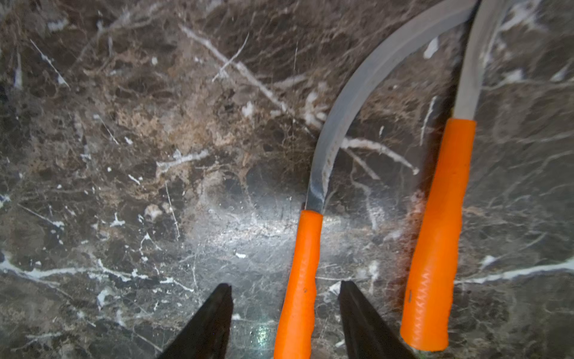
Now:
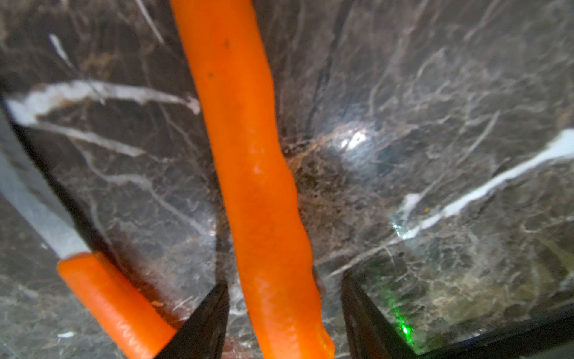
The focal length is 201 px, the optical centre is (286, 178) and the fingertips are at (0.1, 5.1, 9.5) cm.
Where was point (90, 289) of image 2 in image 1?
[311, 230]
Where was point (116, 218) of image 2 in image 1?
[338, 201]
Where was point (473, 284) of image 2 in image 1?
[504, 337]
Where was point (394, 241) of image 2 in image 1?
[469, 281]
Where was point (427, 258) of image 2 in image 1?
[483, 302]
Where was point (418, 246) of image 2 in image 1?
[481, 290]
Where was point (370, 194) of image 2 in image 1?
[469, 246]
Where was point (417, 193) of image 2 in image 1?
[493, 256]
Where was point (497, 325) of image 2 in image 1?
out of view
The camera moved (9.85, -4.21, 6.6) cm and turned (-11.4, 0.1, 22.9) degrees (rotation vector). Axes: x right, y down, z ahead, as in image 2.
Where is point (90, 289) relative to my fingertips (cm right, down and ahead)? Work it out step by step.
Match in image 1: (311, 230)
Lens distortion: small
With the camera's turn undone = (311, 230) rotated by (11.4, -0.1, -22.9) degrees = (320, 177)
Shift in x = 320 − 90 = 230 px
Pixels from centre = 320 − 286 = 34 px
Depth = (focal length × move right − pixels from centre × move ahead) ÷ shift = (201 × 9.85 − 34 × 6.6) ÷ 230 = (1979.85 − 224.4) ÷ 230 = 1755.45 ÷ 230 = 7.6 cm
Right of the camera ≈ -7.5 cm
Down from the camera ≈ 4.0 cm
From the fingertips = (right, down, depth) − fingertips = (-7.5, 4.0, 7.6) − (0.1, 5.1, 9.5) = (-7.6, -1.1, -1.9) cm
Between the fingers? no
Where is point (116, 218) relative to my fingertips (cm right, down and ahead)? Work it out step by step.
Match in image 1: (338, 201)
Lens distortion: small
With the camera's turn undone = (338, 201) rotated by (11.4, -0.1, -22.9) degrees = (335, 140)
Shift in x = 335 − 116 = 219 px
Pixels from centre = 335 − 286 = 49 px
Depth = (focal length × move right − pixels from centre × move ahead) ÷ shift = (201 × 9.85 − 49 × 6.6) ÷ 219 = (1979.85 − 323.4) ÷ 219 = 1656.45 ÷ 219 = 7.6 cm
Right of the camera = (x − centre x) × depth ÷ focal length = (116 − 286) × 7.6 ÷ 201 = -6.4 cm
Down from the camera = (y − centre y) × depth ÷ focal length = (218 − 178) × 7.6 ÷ 201 = 1.5 cm
From the fingertips = (right, down, depth) − fingertips = (-6.4, 1.5, 7.6) − (0.1, 5.1, 9.5) = (-6.5, -3.6, -1.9) cm
Between the fingers? no
